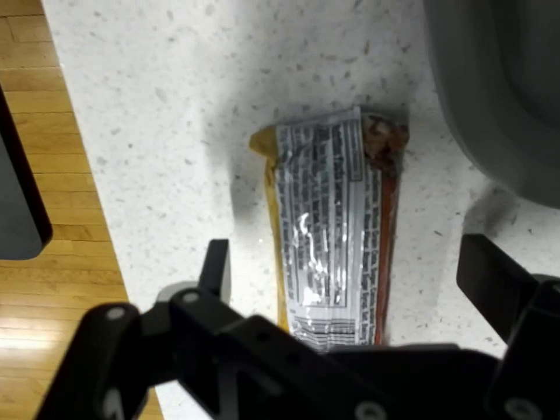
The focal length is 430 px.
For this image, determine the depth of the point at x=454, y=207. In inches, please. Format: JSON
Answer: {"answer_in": 6.4}
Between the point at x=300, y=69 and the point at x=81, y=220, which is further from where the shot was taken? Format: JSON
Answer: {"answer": "point at x=81, y=220"}
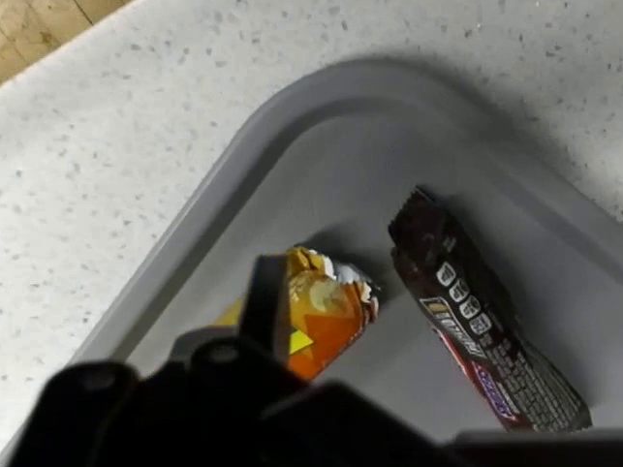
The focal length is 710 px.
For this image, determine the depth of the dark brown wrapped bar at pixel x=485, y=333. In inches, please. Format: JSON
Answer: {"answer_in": 10.6}
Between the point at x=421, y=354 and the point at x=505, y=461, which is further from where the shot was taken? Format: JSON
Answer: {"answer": "point at x=421, y=354"}
